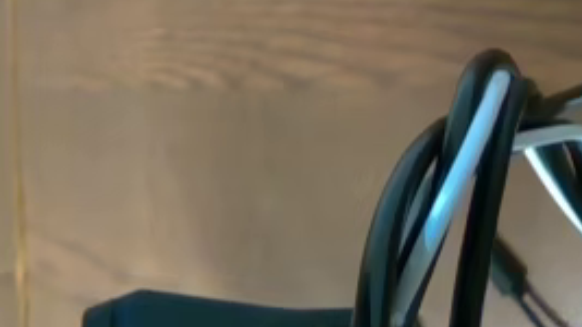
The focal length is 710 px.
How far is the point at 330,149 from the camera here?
47.3 centimetres

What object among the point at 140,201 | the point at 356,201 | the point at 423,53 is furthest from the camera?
the point at 140,201

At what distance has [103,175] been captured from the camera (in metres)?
0.77

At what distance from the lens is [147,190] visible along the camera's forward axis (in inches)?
27.18

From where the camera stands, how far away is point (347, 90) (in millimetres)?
454

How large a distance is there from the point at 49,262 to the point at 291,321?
31.43 inches

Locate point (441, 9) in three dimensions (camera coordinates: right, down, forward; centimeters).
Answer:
(8.4, -8.6, 38.7)

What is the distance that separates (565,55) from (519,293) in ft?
0.41

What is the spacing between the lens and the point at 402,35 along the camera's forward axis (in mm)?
413

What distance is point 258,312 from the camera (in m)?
0.19

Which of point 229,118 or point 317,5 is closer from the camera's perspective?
point 317,5

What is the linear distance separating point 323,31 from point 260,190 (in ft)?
0.45

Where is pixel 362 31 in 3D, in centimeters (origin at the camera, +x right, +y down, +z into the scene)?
(4.6, -8.2, 43.8)

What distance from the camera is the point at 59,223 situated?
0.88m

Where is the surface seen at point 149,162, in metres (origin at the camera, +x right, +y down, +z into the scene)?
(-0.132, -0.001, 0.681)

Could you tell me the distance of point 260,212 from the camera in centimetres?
54.3

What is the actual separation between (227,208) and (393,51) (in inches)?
8.69

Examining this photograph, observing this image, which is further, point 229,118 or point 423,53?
point 229,118

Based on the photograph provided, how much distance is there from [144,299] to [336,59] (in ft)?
0.96

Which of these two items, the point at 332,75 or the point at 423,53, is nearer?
the point at 423,53

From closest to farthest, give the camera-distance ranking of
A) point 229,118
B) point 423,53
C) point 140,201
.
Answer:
point 423,53, point 229,118, point 140,201

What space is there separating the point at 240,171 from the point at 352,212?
12.9 cm

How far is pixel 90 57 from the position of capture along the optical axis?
2.535ft
